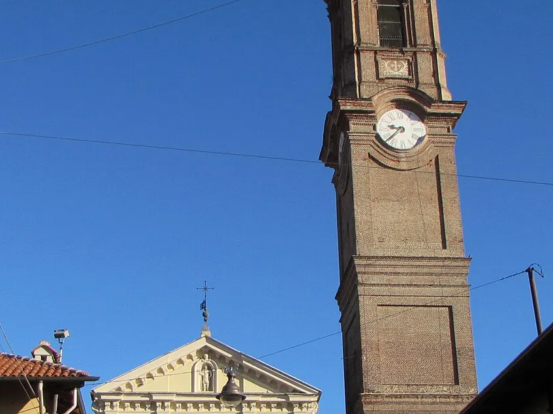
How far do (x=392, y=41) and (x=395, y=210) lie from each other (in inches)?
388

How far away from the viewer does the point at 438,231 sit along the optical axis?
163 feet

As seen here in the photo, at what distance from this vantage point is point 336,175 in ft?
182

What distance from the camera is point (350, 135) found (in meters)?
51.1

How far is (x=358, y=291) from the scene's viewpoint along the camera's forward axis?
47.9 m

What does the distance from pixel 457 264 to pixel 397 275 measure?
2.82 meters

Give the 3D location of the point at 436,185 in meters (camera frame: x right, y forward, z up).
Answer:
(7.54, 50.63, 1.00)

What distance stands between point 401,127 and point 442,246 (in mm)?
6213

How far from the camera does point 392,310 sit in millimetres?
47966

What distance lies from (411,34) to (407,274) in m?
13.2

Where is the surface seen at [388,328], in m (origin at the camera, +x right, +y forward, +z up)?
(5.01, 47.62, -5.46)

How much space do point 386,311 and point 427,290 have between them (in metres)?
2.16

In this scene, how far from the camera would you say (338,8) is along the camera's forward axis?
5722 centimetres

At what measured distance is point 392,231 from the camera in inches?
1944

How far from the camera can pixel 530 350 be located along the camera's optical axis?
14.2 m

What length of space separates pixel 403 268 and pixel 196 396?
41.6ft

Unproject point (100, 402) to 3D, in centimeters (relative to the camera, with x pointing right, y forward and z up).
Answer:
(-887, 5321, -986)

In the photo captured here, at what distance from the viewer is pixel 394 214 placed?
49752 mm
